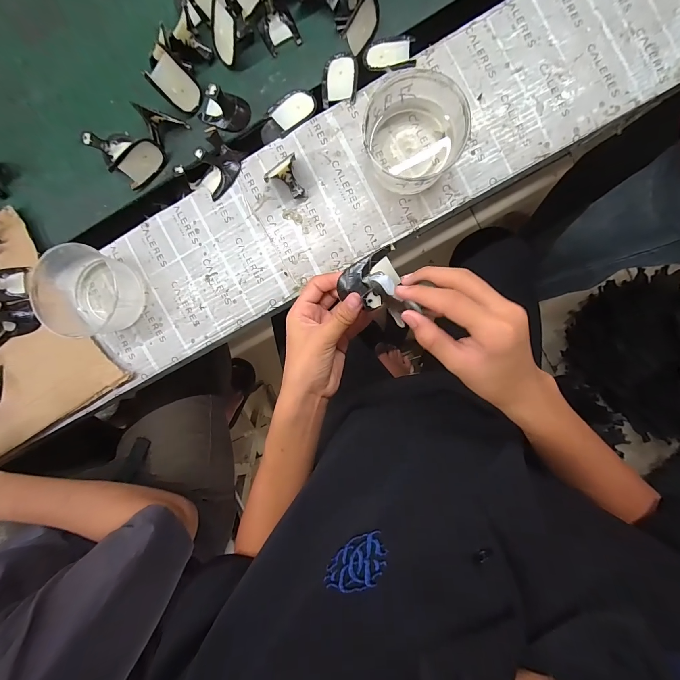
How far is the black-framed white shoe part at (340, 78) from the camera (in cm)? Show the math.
Opposite edges: (339, 54), (339, 102)
Real size ≈ 6.5 cm
Size in pixels = 102 − 54 = 48 px
Focal length ≈ 320 px
Depth = focal length × real size ÷ size in pixels = 320 × 6.5 ÷ 48 = 43.3 cm
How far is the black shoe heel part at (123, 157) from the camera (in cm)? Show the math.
Opposite edges: (86, 131), (151, 181)
Real size ≈ 11.4 cm
Size in pixels = √((151 − 86)² + (181 − 131)²) = 82 px
Depth = focal length × real size ÷ size in pixels = 320 × 11.4 ÷ 82 = 44.5 cm
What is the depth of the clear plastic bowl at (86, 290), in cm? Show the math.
Opposite edges: (27, 291), (145, 291)
Real size ≈ 15.9 cm
Size in pixels = 145 − 27 = 118 px
Depth = focal length × real size ÷ size in pixels = 320 × 15.9 ÷ 118 = 43.1 cm
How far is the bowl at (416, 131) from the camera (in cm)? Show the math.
Opposite edges: (414, 67), (414, 194)
Real size ≈ 15.3 cm
Size in pixels = 194 − 67 = 127 px
Depth = focal length × real size ÷ size in pixels = 320 × 15.3 ÷ 127 = 38.6 cm
